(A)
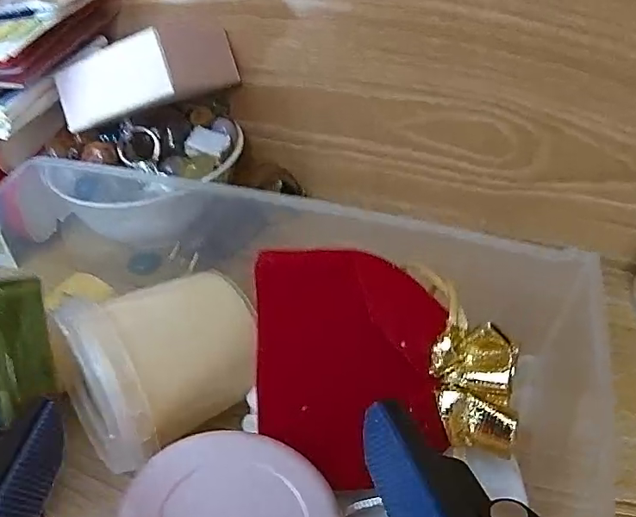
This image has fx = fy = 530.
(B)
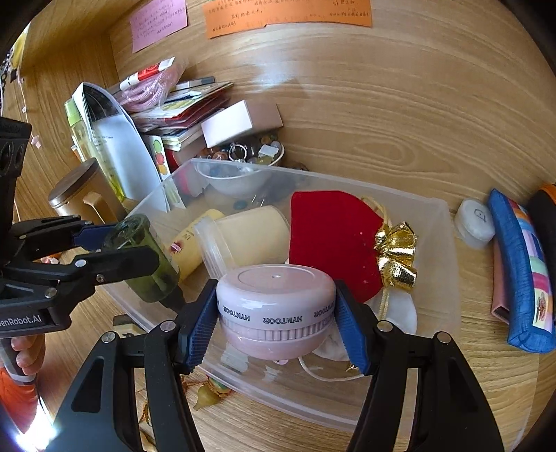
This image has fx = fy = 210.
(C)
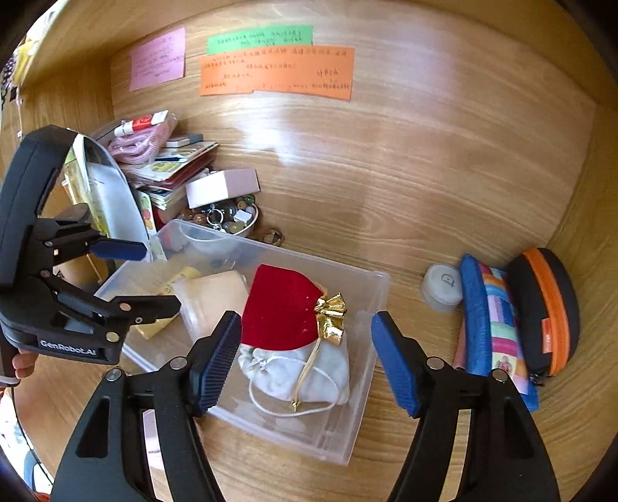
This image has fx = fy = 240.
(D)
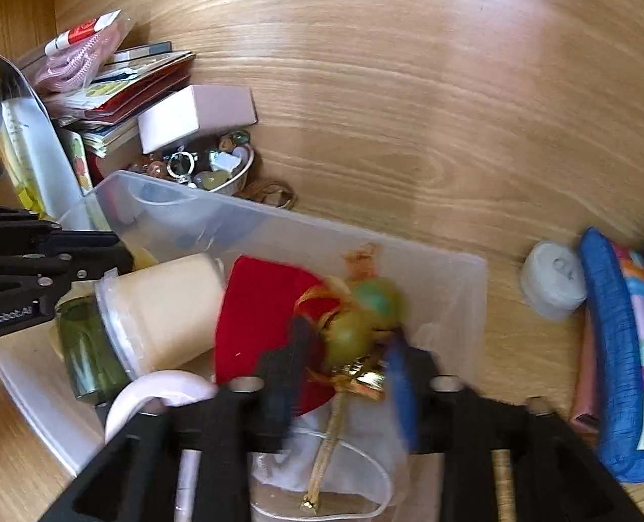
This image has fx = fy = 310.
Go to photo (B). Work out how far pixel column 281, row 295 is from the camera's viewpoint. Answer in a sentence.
Seen from the camera, pixel column 281, row 295 lies at a depth of 8.3 centimetres.
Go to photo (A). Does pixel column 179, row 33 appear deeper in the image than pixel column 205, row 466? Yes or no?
Yes.
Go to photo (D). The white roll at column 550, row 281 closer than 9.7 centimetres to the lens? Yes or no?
No.
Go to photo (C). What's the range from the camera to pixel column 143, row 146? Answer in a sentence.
Pixel column 143, row 146 is at a depth of 23.2 centimetres.
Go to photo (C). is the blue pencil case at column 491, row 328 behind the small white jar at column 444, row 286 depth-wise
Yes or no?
No.
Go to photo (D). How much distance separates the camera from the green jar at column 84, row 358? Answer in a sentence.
The estimated depth of the green jar at column 84, row 358 from the camera is 12.6 centimetres.
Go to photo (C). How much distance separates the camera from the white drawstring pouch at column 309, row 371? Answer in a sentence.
The photo places the white drawstring pouch at column 309, row 371 at a depth of 17.1 centimetres.
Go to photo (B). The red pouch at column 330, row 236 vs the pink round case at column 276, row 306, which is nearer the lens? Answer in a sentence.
From the camera's viewpoint, the closer of the red pouch at column 330, row 236 and the pink round case at column 276, row 306 is the pink round case.
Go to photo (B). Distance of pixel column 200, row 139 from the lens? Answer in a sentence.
Pixel column 200, row 139 is at a depth of 24.0 centimetres.
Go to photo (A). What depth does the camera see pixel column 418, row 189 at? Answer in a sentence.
The camera is separated from pixel column 418, row 189 by 31.2 centimetres.
